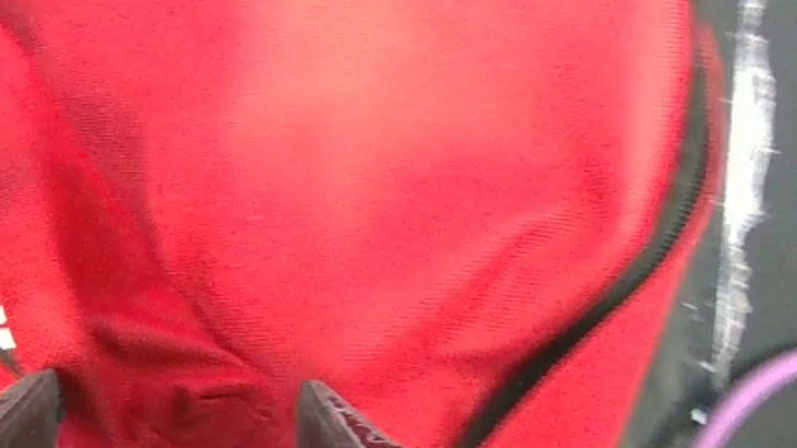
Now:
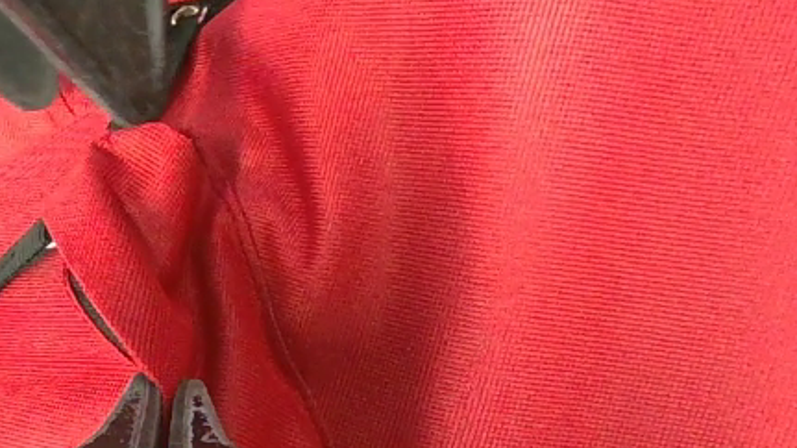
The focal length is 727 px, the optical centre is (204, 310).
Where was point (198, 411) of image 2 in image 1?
on the gripper
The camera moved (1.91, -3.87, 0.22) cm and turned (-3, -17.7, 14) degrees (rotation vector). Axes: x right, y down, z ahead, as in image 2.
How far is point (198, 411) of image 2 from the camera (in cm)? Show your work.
In image 1: it moves with the camera, so can't triangulate
Depth by eye: about 12.0 cm
